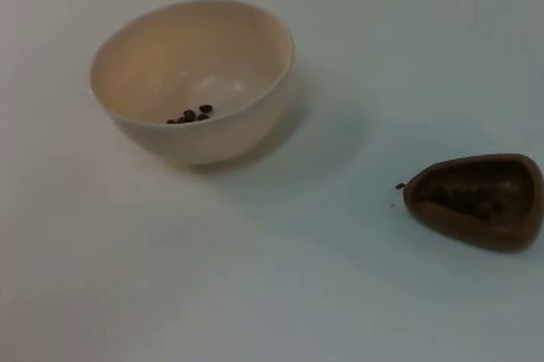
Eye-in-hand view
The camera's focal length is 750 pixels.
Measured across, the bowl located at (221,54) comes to 13.6 centimetres.
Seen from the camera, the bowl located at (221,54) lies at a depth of 59.8 centimetres.
